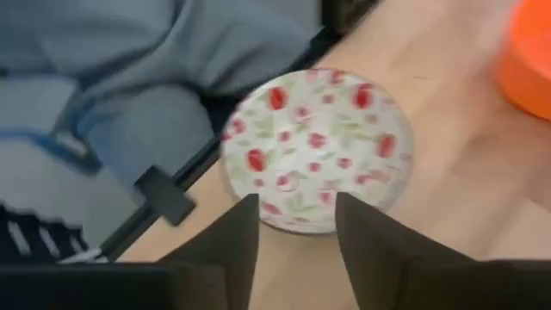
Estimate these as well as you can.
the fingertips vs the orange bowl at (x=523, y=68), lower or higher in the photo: lower
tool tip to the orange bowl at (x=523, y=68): 20.9 centimeters
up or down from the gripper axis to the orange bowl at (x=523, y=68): up
